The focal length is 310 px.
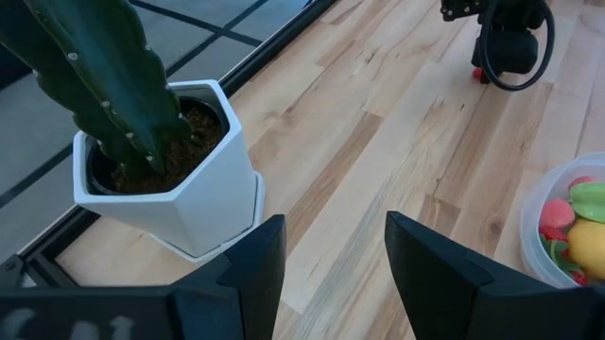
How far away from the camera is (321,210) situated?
35.5 cm

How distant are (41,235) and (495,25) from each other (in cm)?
59.0

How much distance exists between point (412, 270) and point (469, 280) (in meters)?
0.025

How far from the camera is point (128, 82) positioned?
0.189m

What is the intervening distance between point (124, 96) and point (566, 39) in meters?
0.646

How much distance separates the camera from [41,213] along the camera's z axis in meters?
1.411

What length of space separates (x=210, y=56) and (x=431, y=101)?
1.935 m

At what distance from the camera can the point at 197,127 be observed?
0.273m

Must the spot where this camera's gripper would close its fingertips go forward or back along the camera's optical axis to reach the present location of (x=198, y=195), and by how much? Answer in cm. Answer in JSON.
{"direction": "forward", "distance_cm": 12.1}

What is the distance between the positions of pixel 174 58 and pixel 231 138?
2.164 metres

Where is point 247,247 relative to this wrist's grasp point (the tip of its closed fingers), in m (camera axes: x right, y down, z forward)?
(-0.025, 0.000, -0.033)

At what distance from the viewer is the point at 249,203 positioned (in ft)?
1.049

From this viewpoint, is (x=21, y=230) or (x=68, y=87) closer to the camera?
(x=68, y=87)

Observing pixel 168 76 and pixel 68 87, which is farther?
pixel 168 76

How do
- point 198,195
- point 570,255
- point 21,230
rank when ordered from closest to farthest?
1. point 198,195
2. point 570,255
3. point 21,230

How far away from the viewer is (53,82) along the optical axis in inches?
6.79

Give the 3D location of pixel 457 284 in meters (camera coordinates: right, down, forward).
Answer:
(0.031, 0.023, 0.063)

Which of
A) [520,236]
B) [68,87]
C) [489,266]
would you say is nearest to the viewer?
[489,266]

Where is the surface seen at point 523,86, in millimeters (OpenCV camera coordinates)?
(264, -105, 368)

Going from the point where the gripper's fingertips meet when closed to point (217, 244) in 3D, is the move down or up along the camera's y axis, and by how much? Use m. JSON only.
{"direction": "down", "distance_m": 0.052}

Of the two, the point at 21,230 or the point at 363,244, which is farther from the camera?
the point at 21,230

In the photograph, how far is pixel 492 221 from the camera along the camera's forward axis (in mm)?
331

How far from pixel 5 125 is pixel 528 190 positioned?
251.1 centimetres

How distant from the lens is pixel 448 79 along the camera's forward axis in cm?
46.5

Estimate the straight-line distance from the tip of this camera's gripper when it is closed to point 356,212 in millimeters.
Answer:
247

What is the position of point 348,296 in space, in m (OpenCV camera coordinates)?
(0.042, 0.121, 0.299)

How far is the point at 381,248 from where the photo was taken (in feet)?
1.061
